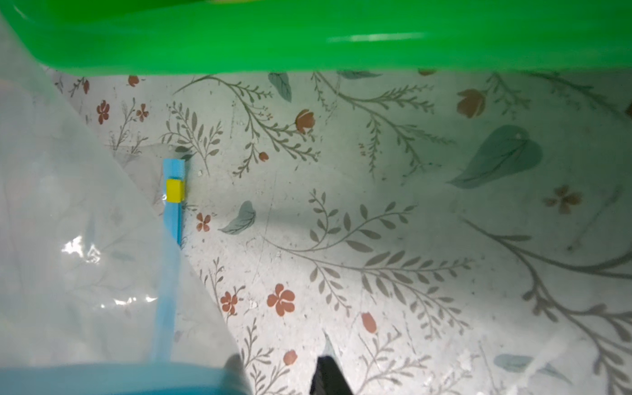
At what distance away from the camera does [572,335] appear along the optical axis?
0.127 meters

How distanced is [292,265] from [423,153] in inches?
3.34

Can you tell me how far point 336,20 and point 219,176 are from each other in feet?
0.438

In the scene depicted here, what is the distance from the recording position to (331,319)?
0.159 meters

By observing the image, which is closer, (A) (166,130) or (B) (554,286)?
(B) (554,286)

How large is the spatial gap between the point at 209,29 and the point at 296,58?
0.085 feet

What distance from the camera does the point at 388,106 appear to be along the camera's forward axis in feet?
0.498

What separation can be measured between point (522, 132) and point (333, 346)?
0.409 ft

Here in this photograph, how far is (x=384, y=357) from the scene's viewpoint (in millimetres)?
150

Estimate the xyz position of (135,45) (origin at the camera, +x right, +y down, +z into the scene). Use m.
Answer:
(-0.056, -0.044, 0.089)

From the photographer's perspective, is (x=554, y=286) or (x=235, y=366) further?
(x=554, y=286)

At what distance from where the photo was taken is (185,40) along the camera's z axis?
3.32 inches

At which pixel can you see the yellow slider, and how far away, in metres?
(175, 190), 0.191 metres

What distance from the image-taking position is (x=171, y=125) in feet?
0.656

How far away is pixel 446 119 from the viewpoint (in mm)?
143

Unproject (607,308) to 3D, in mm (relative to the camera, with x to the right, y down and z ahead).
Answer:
(106, 38, 124)

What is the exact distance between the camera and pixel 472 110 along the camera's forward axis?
0.140 metres

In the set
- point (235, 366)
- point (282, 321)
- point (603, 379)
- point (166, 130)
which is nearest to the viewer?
point (235, 366)

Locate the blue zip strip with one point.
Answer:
(50, 384)
